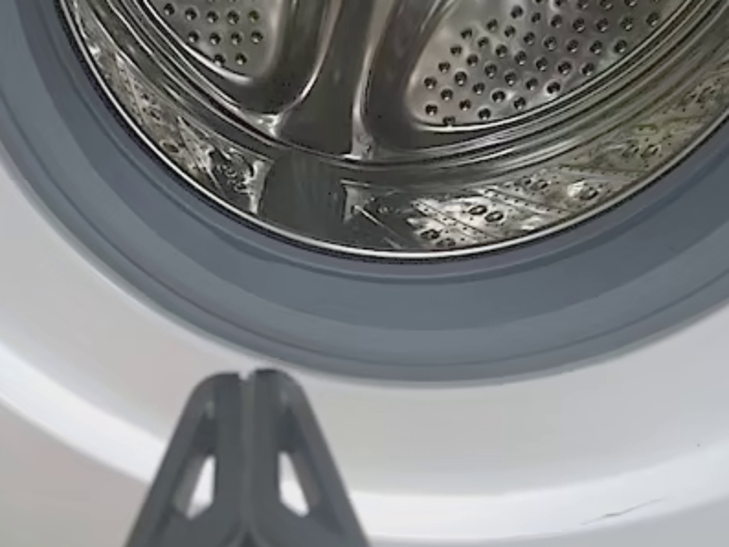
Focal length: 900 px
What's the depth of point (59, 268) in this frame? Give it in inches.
Around 15 inches.
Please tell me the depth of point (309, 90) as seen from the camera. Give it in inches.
I'd say 30 inches.
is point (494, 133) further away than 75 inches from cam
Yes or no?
no
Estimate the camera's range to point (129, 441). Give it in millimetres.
Roughly 412 millimetres.
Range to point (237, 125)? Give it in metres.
About 0.75 metres from the camera.
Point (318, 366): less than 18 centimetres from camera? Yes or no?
no
